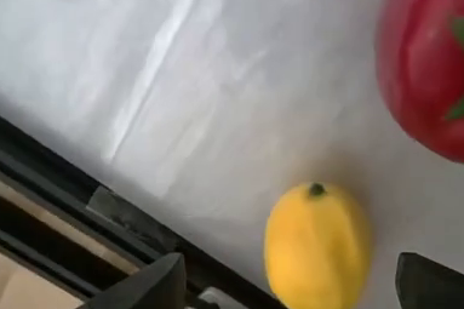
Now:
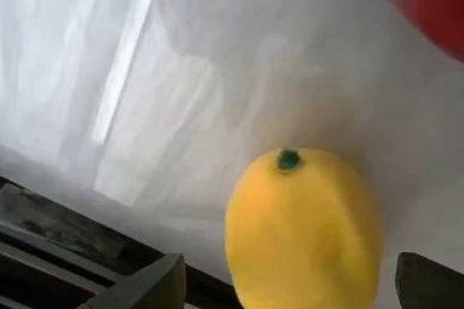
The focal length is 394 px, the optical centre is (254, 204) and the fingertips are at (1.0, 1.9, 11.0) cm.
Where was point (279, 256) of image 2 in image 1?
[301, 251]
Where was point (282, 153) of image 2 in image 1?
[313, 184]
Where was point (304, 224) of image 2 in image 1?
[323, 234]
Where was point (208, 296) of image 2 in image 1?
[232, 285]
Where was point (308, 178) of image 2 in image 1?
[328, 203]
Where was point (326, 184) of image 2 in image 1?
[340, 209]
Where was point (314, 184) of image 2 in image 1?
[332, 208]
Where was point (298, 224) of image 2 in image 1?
[319, 234]
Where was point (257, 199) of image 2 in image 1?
[293, 212]
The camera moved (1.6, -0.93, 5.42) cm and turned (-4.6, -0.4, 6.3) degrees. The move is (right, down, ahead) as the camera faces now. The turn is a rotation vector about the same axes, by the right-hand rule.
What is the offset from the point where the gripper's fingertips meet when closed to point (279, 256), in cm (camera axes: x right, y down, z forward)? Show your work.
Match in image 1: (301, 251)
Lens distortion: small
Without the rotation = (301, 251) rotated by (4.6, 0.4, -6.3) degrees = (307, 214)
Shift in y = 214 - 256 = -42 px
Pixels from centre = 214 - 204 = 10 px
Depth = (focal length · move down - pixels from centre · move ahead) / shift = (394 · (-0.93) - 10 · 5.42) / (-42) = (-366.42 - 54.2) / (-42) = -420.62 / (-42) = 10.0 cm
Right of the camera = (x - centre x) · depth / focal length = (279 - 254) · 10.0 / 394 = 0.6 cm
Down from the camera = (y - centre y) · depth / focal length = (256 - 204) · 10.0 / 394 = 1.3 cm
From the fingertips = (right, down, depth) - fingertips = (0.6, 1.3, 10.0) - (1.0, 1.9, 11.0) = (-0.4, -0.6, -1.0) cm
Between the fingers? yes
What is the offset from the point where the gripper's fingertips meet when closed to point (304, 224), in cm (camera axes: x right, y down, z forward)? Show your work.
Match in image 1: (323, 234)
Lens distortion: small
Without the rotation = (323, 234) rotated by (4.6, 0.4, -6.3) degrees = (327, 195)
Shift in y = 195 - 224 = -29 px
Pixels from centre = 195 - 204 = -9 px
Depth = (focal length · move down - pixels from centre · move ahead) / shift = (394 · (-0.93) - (-9) · 5.42) / (-29) = (-366.42 - (-48.78)) / (-29) = -317.64 / (-29) = 11.0 cm
Right of the camera = (x - centre x) · depth / focal length = (304 - 254) · 11.0 / 394 = 1.4 cm
Down from the camera = (y - centre y) · depth / focal length = (224 - 204) · 11.0 / 394 = 0.6 cm
From the fingertips = (right, down, depth) - fingertips = (1.4, 0.6, 11.0) - (1.0, 1.9, 11.0) = (0.4, -1.3, 0.0) cm
Between the fingers? maybe
